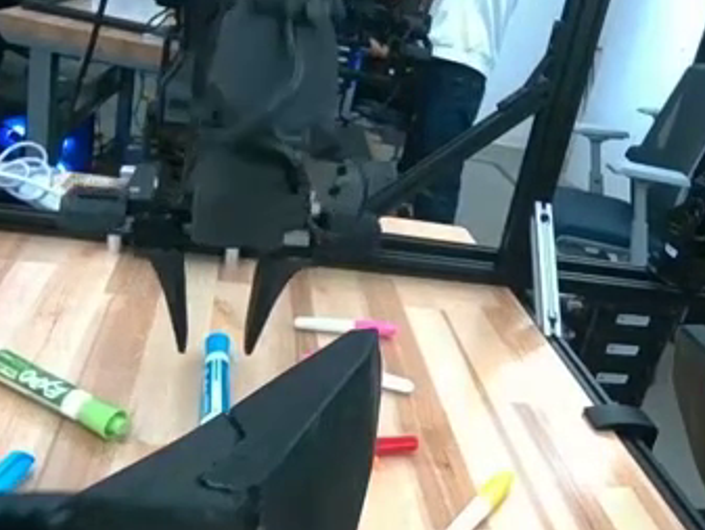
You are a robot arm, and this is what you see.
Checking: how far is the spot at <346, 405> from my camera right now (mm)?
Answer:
around 86mm
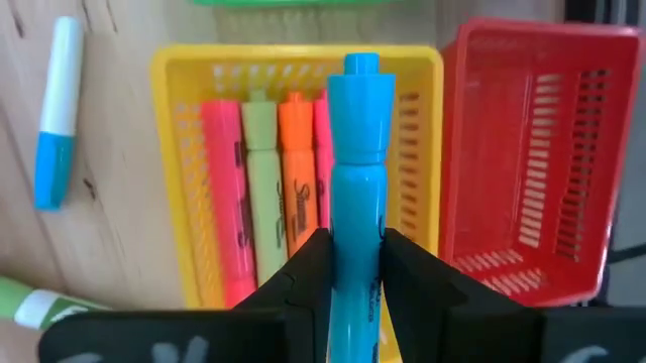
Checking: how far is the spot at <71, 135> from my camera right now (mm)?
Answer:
around 148mm
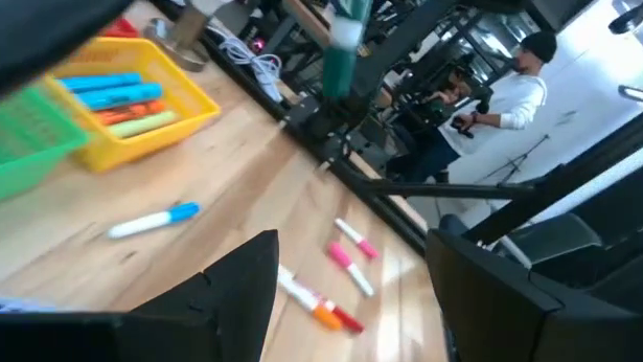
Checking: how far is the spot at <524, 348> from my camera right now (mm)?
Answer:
around 63mm
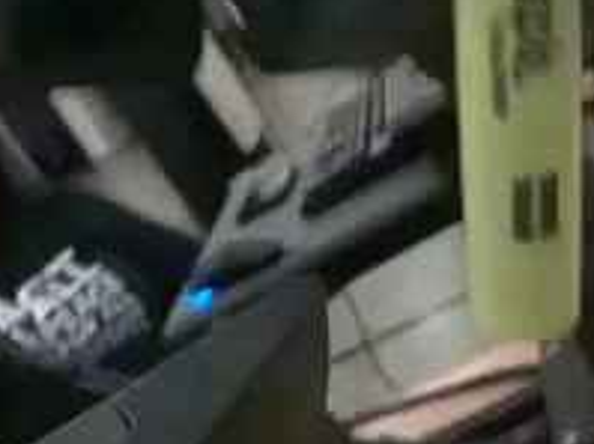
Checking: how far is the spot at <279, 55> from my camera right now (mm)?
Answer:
around 185mm
